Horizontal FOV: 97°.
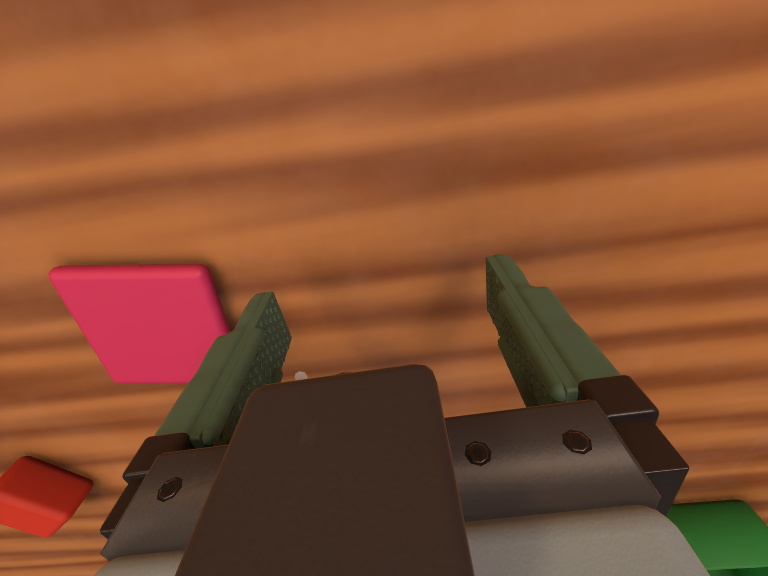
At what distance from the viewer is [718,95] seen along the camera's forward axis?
0.142 m

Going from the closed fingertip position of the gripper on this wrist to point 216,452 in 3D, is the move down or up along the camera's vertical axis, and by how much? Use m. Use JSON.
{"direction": "down", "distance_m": 0.030}

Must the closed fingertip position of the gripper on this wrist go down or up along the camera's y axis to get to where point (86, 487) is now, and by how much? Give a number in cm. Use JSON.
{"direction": "down", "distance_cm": 16.6}

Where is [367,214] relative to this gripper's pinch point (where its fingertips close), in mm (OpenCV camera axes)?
(-7, -42, 12)

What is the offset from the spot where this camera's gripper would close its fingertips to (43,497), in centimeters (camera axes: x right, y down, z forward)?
(-27.0, 16.1, 11.4)

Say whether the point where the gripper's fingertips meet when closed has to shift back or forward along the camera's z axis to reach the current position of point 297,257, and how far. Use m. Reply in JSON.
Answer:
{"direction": "forward", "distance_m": 0.025}

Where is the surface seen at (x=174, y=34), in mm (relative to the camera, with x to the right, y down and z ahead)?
(-81, -98, 133)

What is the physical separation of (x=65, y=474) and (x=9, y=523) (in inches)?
1.89

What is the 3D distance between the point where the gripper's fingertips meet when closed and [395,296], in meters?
0.039

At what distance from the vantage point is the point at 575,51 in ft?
0.440

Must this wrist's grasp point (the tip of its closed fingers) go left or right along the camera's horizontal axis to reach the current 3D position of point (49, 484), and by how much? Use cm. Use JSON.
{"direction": "left", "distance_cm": 27.2}

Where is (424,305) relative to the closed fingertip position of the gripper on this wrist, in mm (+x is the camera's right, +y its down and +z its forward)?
(24, 5, 41)

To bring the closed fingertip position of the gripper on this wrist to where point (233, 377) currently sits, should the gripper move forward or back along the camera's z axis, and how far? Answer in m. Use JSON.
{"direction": "back", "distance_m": 0.049}

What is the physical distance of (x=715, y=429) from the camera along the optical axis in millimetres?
257

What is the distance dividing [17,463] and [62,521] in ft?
0.193

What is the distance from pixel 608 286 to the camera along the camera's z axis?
19.1 centimetres

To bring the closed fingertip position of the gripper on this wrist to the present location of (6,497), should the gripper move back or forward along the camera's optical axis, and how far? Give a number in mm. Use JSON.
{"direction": "forward", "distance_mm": 101}

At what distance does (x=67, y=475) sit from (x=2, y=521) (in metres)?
0.050

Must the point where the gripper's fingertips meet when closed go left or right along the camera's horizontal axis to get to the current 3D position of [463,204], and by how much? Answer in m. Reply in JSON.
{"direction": "right", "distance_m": 0.040}

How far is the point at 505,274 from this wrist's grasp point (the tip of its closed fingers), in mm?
56
